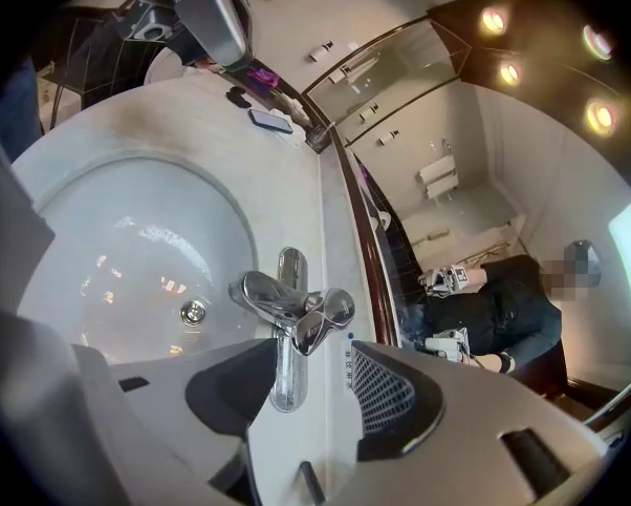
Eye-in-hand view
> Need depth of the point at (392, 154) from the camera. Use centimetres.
114 centimetres
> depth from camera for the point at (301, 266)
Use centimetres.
31 centimetres
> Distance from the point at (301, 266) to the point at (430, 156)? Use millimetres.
1555 millimetres
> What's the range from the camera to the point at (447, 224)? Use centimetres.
137 centimetres
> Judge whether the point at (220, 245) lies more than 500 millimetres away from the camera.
No
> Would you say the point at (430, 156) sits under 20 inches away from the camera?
No
